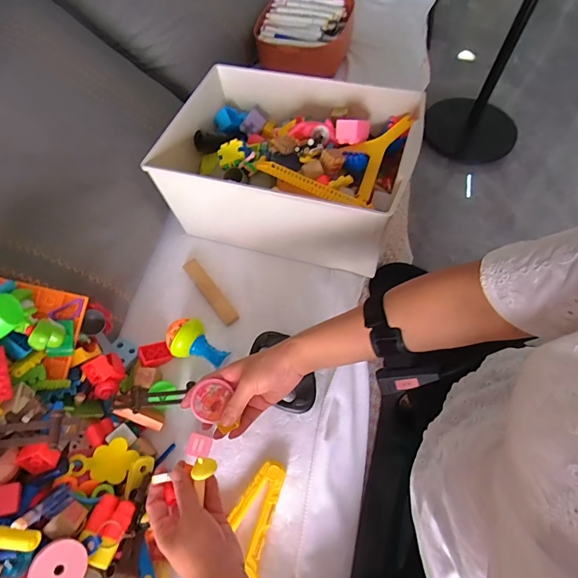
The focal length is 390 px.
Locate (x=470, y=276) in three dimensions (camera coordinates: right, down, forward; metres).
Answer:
(0.174, -0.012, 0.375)

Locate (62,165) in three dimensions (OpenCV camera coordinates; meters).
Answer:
(-0.370, -0.201, 0.639)

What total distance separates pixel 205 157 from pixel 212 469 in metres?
0.555

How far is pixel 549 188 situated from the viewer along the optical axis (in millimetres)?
1353

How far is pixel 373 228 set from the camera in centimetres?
56.7

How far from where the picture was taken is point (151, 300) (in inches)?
26.48

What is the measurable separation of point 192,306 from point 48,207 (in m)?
0.272

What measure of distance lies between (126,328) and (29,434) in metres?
0.226

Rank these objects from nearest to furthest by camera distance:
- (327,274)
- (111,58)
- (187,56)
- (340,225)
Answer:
(340,225) → (327,274) → (111,58) → (187,56)

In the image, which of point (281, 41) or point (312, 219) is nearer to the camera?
point (312, 219)

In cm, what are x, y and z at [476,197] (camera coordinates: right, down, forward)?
(61.9, -30.2, 129.0)

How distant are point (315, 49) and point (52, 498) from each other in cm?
102.0

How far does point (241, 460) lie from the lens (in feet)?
1.820

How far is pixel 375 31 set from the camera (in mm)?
1074

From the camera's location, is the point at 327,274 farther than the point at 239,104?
No

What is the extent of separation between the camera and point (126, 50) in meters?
0.866

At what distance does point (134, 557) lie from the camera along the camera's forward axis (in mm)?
491

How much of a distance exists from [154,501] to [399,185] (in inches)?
20.76

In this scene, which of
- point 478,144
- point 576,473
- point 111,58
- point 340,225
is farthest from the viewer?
point 478,144

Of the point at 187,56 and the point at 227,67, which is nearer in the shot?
the point at 227,67

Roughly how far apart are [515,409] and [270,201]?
0.418 meters

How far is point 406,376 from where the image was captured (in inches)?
17.22

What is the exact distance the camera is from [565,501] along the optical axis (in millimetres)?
221
